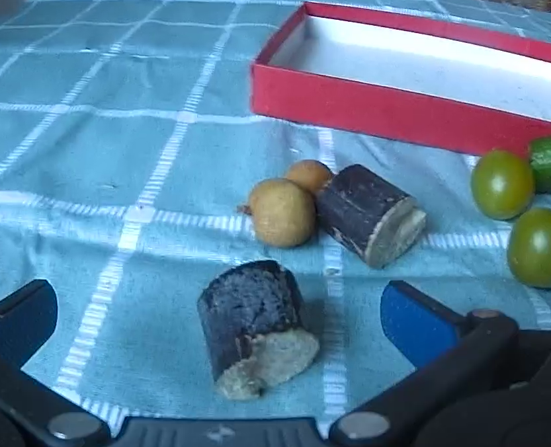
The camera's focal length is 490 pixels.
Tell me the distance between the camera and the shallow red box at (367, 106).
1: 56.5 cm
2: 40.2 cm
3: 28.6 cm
3: 28.6 cm
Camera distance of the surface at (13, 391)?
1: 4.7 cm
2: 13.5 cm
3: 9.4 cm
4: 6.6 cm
4: 6.6 cm
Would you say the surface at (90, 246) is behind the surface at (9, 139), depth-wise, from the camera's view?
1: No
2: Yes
1: No
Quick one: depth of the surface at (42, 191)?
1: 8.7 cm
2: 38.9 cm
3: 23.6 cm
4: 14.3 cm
3: 23.6 cm
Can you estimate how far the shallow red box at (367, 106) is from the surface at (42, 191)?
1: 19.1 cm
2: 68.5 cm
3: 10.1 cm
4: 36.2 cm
1: 19.1 cm
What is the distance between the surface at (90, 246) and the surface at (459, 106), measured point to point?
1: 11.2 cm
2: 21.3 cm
2: 21.3 cm
